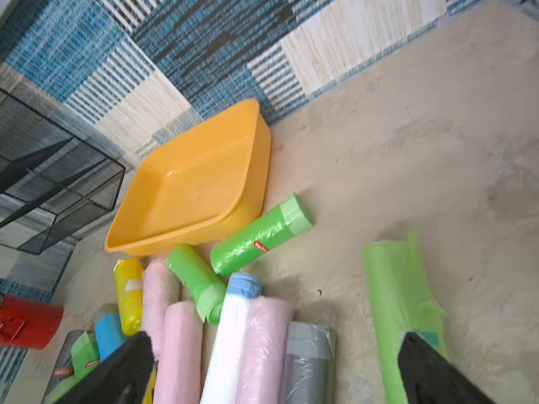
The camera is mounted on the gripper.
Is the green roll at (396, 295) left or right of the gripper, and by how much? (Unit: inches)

3.8 inches to the right

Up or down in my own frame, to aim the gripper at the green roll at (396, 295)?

down

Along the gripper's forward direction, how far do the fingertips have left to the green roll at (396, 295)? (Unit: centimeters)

9.3 centimeters

